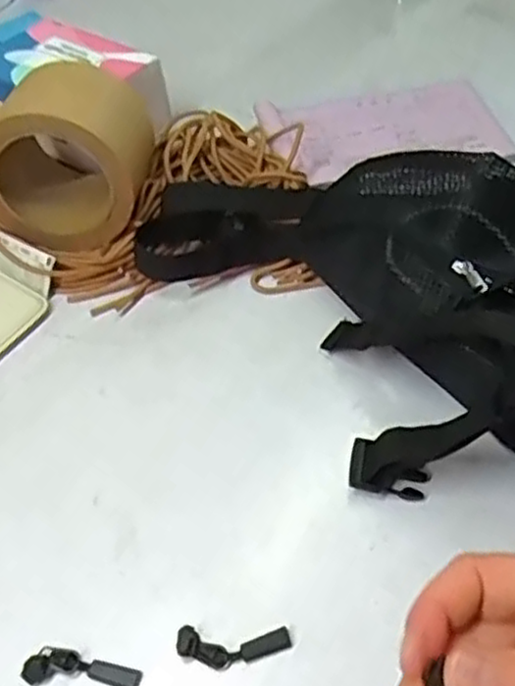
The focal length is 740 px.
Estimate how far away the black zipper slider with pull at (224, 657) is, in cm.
35.4
